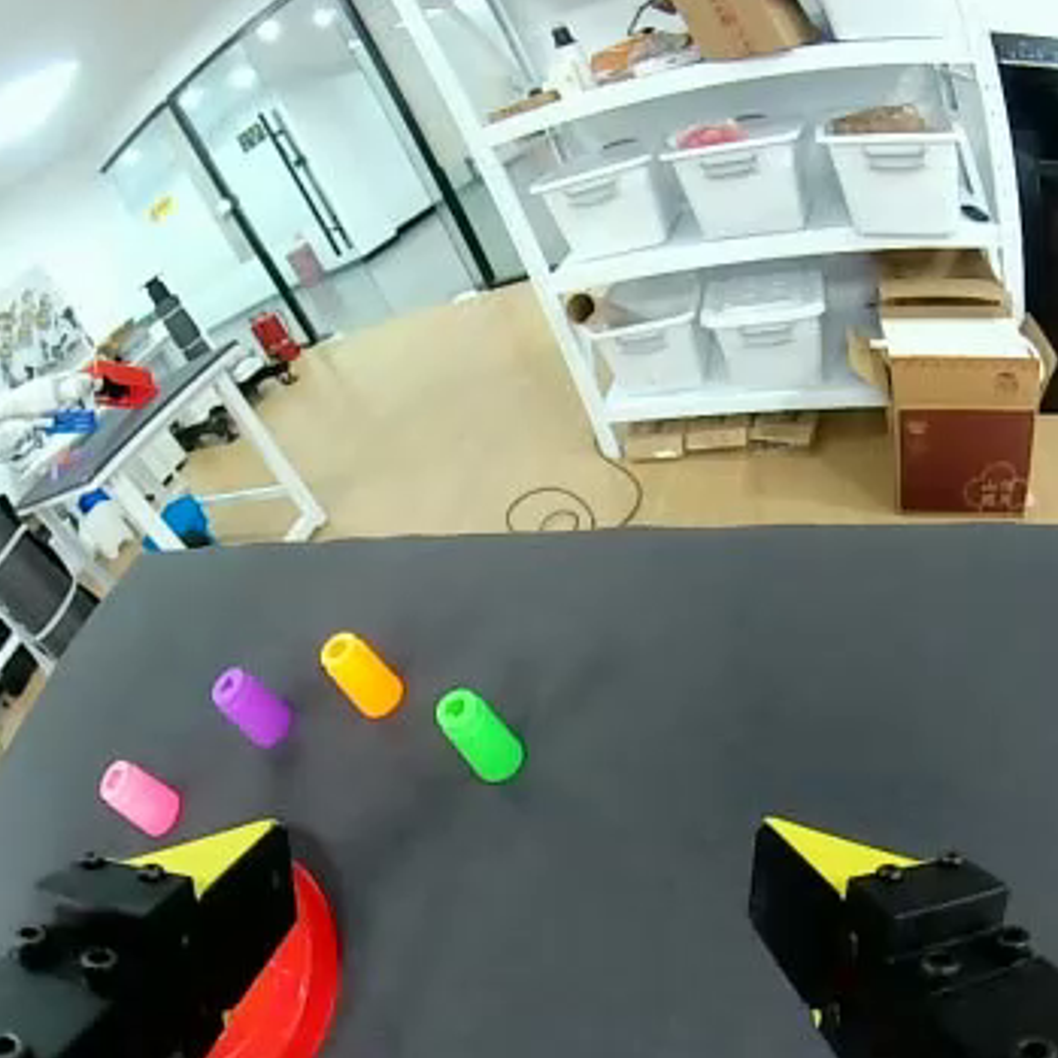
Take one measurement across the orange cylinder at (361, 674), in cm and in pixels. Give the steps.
Physical span ≈ 6.0 cm
Edges: (331, 641), (392, 709)
Span in the image = sqrt((392 - 331)^2 + (709 - 641)^2) = 91 px
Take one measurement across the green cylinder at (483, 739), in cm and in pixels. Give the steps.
Physical span ≈ 5.4 cm
Edges: (448, 696), (511, 774)
Span in the image = sqrt((511 - 448)^2 + (774 - 696)^2) = 100 px
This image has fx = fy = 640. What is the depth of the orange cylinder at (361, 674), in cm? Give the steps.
Distance from the camera = focal length * physical span / span in the image = 640 * 6.0 / 91 = 42.2 cm
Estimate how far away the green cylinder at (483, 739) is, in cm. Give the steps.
Distance from the camera = focal length * physical span / span in the image = 640 * 5.4 / 100 = 34.6 cm
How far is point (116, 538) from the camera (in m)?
2.78
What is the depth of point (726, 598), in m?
0.37
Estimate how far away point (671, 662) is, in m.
0.36
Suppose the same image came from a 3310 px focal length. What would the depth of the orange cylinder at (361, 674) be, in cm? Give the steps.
Distance from the camera = focal length * physical span / span in the image = 3310 * 6.0 / 91 = 218.2 cm
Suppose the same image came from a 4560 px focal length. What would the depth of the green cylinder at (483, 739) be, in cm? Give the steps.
Distance from the camera = focal length * physical span / span in the image = 4560 * 5.4 / 100 = 246.2 cm
